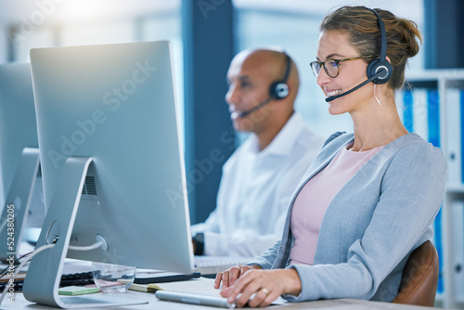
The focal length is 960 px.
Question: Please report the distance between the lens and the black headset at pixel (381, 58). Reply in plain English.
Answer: In camera coordinates, the black headset at pixel (381, 58) has a depth of 2.43m.

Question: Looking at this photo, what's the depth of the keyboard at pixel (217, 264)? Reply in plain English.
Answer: The depth of the keyboard at pixel (217, 264) is 2.80m.

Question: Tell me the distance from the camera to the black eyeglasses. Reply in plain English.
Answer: The depth of the black eyeglasses is 2.47m.

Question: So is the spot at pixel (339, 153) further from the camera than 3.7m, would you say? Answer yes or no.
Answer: No.

